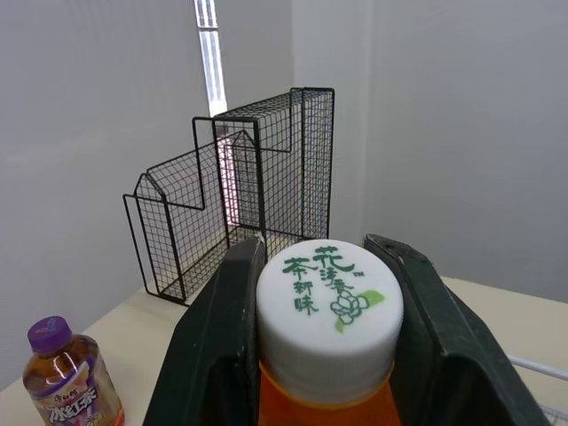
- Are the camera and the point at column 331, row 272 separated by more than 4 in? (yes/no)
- no
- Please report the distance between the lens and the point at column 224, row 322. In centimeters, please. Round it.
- around 6 cm
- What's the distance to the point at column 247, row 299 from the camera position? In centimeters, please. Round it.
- around 7 cm
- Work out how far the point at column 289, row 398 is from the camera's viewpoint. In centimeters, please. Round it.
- around 7 cm
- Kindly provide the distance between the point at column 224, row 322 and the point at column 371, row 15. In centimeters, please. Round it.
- around 104 cm
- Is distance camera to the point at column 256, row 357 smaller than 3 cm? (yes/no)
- no
